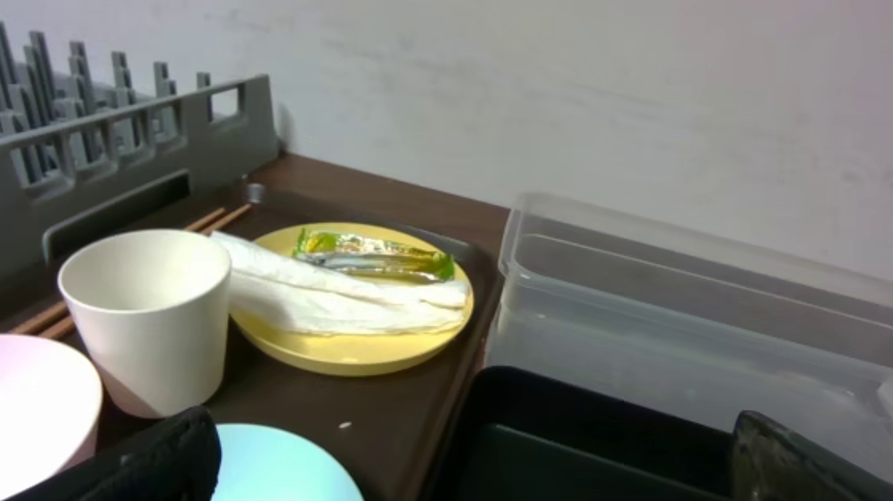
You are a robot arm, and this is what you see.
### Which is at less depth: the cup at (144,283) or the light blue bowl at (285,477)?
The light blue bowl

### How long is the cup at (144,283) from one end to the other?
10.1 cm

